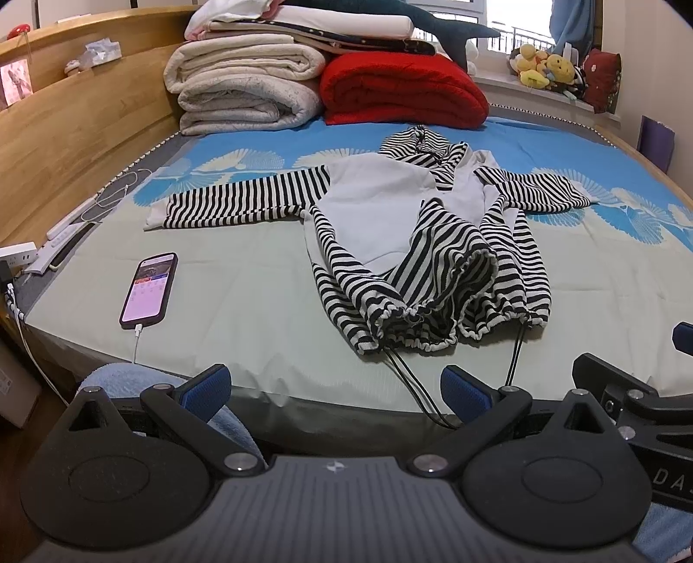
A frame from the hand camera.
How far is pixel <231, 273> from where the picture was taken? A rough figure will do.
~48 centimeters
How much is the distance from pixel <334, 159> to pixel <231, 273>? A rough figure will do.
~46 centimeters
Depth reading at pixel <305, 231>? A rough figure will do.
~54 centimeters
